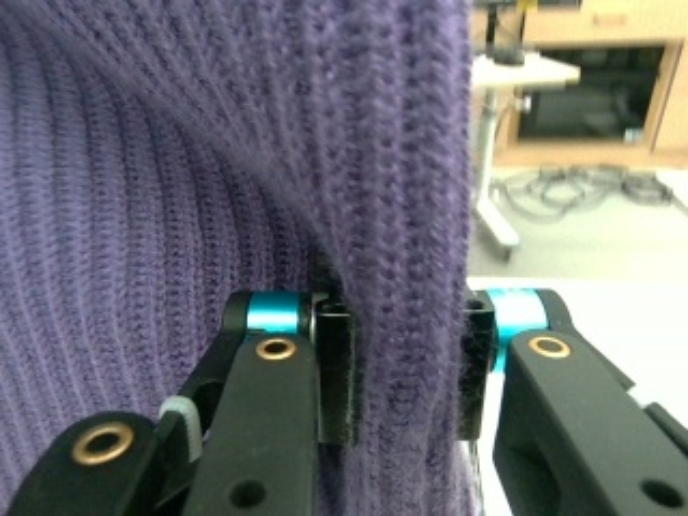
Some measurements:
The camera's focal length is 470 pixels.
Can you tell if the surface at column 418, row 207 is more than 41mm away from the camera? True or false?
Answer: true
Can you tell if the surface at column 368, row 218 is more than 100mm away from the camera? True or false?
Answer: false
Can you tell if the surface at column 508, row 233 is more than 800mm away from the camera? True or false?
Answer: true
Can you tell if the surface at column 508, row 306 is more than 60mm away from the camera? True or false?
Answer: true
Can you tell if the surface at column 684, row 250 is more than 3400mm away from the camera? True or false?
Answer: false
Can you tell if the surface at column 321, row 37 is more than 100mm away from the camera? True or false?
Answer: false
